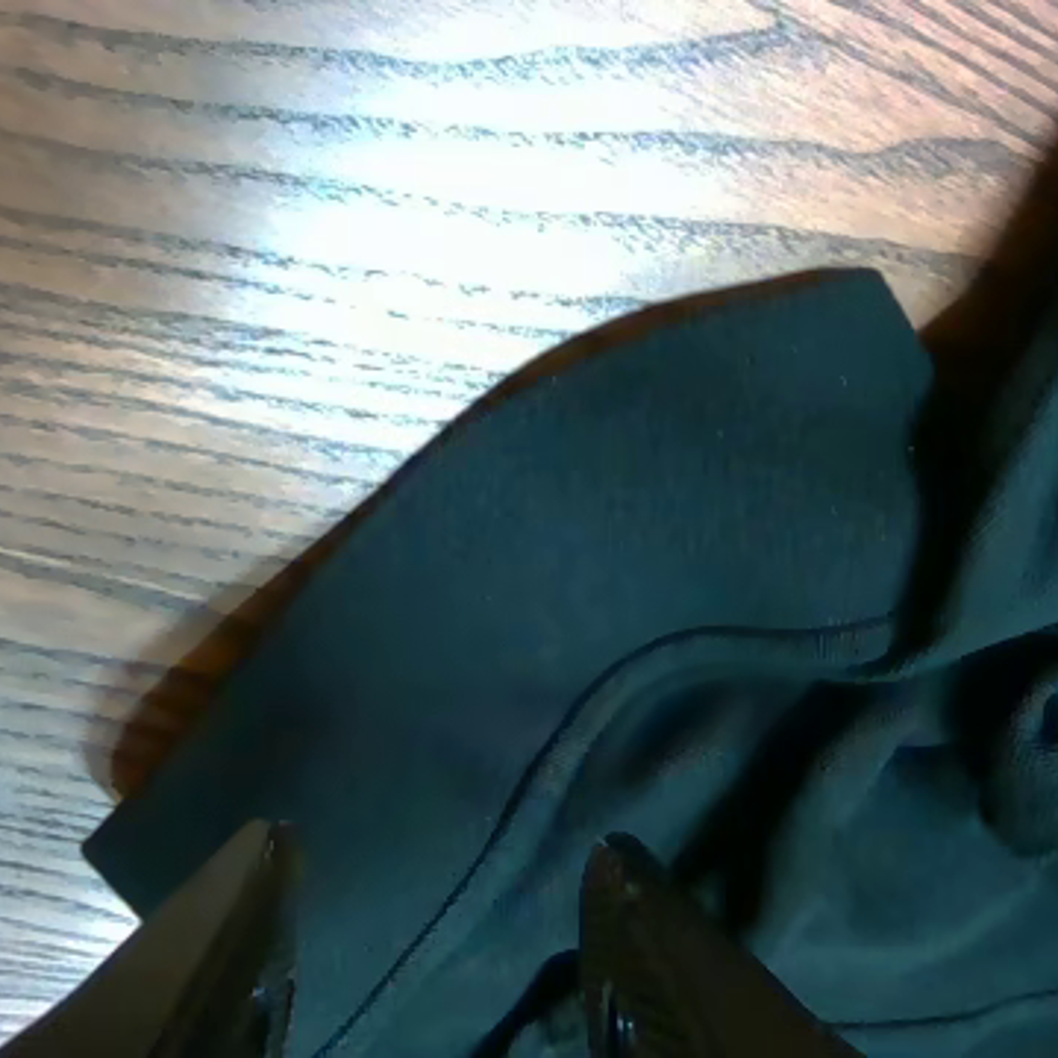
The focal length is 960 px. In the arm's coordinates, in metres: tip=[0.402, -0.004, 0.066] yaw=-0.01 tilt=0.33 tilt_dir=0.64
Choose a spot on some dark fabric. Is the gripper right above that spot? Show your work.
Dark fabric: at (877, 630)
Where the gripper would land: (332, 631)
Offset right in the image: about 0.097 m
Offset up in the image: about -0.004 m
Image right, in the arm's axes = (cos(yaw), sin(yaw)) = (cos(-0.01), sin(-0.01)) = (1.000, -0.010)
Image up, in the arm's axes = (-sin(yaw), cos(yaw)) = (0.010, 1.000)
Move = offset right * image right + offset up * image up = 0.097 * (1.000, -0.010) + (-0.004) * (0.010, 1.000) = (0.097, -0.005) m
New position = tip + move = (0.402, -0.004) + (0.097, -0.005) = (0.499, -0.009) m
Distance to move = sqrt(0.097^2 + (-0.005)^2) = 0.097 m
Lined up (within 0.02 m)? 0.097 >= 0.02, so no
